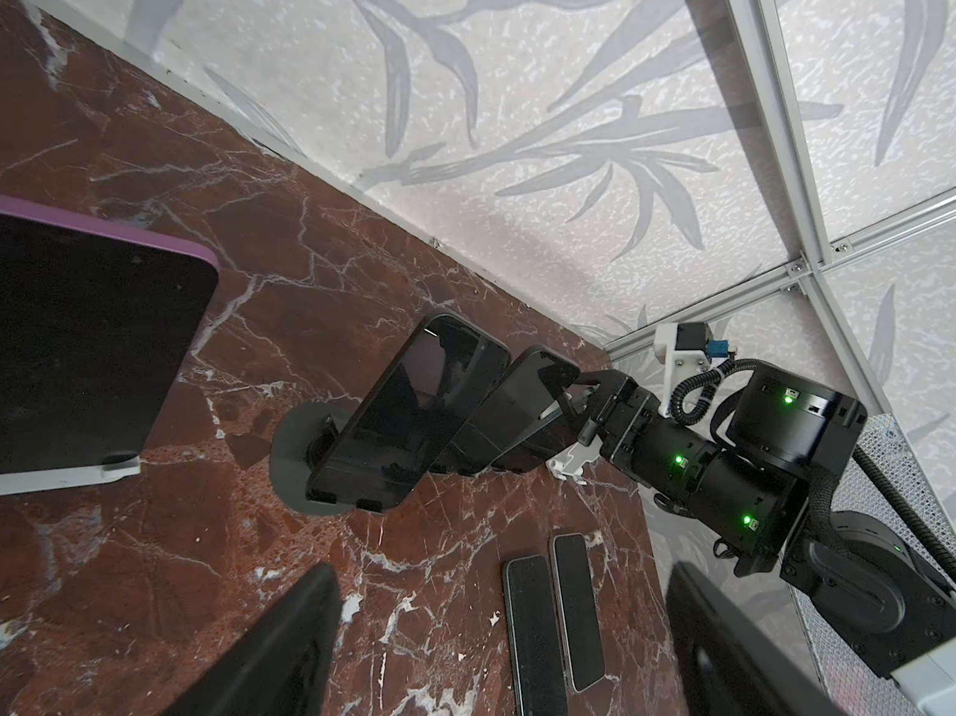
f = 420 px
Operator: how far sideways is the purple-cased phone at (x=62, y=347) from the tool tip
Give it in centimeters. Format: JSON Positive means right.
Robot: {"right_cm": -17.1}
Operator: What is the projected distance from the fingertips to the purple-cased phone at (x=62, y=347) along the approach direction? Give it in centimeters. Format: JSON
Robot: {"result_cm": 8.6}
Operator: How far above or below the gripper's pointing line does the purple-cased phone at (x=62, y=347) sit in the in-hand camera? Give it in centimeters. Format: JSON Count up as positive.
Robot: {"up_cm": 1.6}
